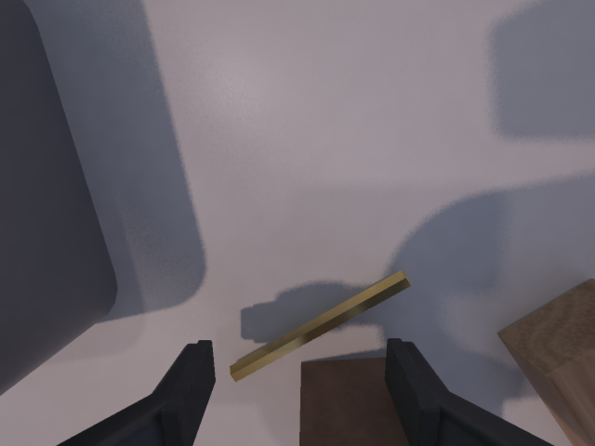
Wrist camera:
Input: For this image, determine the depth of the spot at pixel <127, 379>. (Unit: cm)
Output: 12.2 centimeters
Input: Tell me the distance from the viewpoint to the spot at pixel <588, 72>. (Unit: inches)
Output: 3.7 inches
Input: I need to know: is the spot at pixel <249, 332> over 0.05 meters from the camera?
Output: yes
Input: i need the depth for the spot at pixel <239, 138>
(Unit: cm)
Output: 10.2 centimeters
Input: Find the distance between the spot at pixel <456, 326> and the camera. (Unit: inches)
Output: 4.5 inches
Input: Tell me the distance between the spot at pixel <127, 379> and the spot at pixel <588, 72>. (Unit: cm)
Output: 20.4 centimeters
